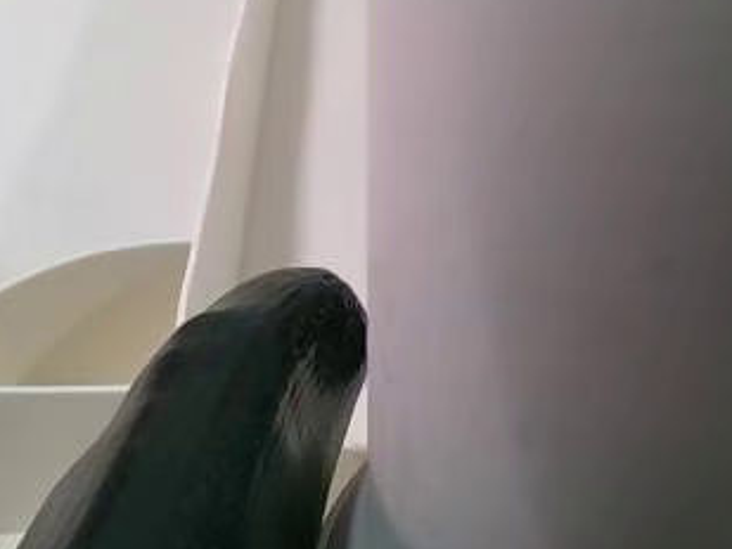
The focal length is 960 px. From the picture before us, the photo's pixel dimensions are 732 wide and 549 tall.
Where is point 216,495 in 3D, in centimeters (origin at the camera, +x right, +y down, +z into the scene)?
(-0.9, 1.4, 6.2)

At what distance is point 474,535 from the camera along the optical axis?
5.7cm

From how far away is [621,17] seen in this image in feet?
0.14

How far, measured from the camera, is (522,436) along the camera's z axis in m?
0.05

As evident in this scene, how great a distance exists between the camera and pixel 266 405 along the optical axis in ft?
0.23

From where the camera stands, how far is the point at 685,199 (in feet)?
0.16

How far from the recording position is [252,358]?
2.87 inches

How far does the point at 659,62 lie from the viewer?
4.4cm

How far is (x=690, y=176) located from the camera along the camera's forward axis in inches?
1.85

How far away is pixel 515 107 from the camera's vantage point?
1.97 inches
